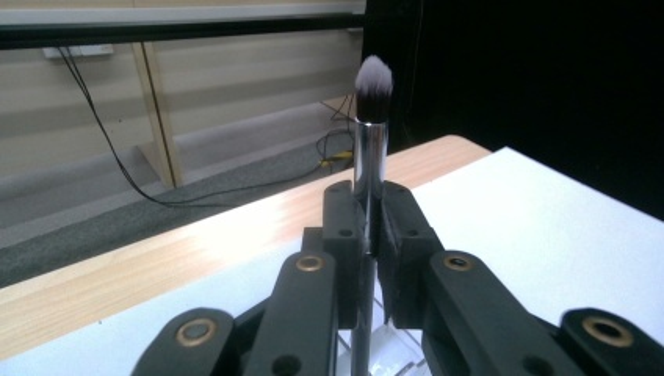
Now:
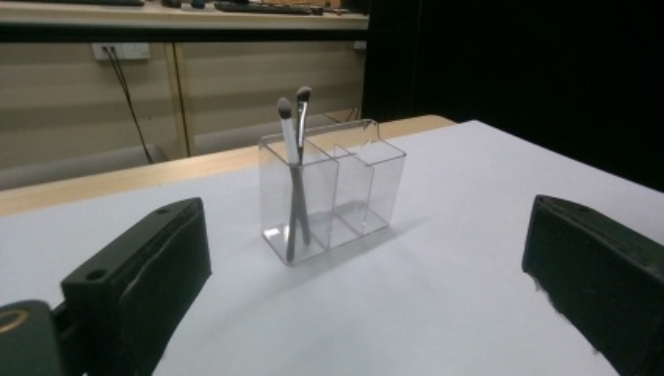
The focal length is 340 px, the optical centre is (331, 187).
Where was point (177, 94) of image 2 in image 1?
[150, 93]
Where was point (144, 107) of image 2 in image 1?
[111, 109]
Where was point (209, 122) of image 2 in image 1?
[188, 121]
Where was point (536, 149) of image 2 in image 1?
[591, 195]
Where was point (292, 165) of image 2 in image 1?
out of view
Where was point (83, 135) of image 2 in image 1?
[41, 145]
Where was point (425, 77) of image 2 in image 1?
[429, 66]
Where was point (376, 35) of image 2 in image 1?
[374, 20]
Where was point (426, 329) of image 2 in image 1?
out of view
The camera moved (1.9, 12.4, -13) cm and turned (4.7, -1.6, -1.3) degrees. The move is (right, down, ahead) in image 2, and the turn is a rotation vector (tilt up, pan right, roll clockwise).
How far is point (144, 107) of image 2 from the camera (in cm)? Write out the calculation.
Match in image 1: (111, 109)
Lens distortion: small
Corrected for the turn = (111, 109) rotated by (-4.7, 1.6, 1.3) degrees = (129, 134)
Parallax in y = 134 - 107 = 27 px
Pixels from centre = 134 - 187 = -53 px
Depth = (focal length * move down - pixels from centre * move ahead) / parallax = (340 * 12.4 - (-53) * (-13)) / 27 = (4216 - 689) / 27 = 3527 / 27 = 130.6 cm
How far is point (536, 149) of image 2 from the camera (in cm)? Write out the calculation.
Match in image 1: (591, 195)
Lens distortion: small
Corrected for the turn = (591, 195) rotated by (-4.7, 1.6, 1.3) degrees = (607, 230)
Parallax in y = 230 - 149 = 81 px
Pixels from centre = 230 - 187 = 43 px
Depth = (focal length * move down - pixels from centre * move ahead) / parallax = (340 * 12.4 - 43 * (-13)) / 81 = (4216 - (-559)) / 81 = 4775 / 81 = 59.0 cm
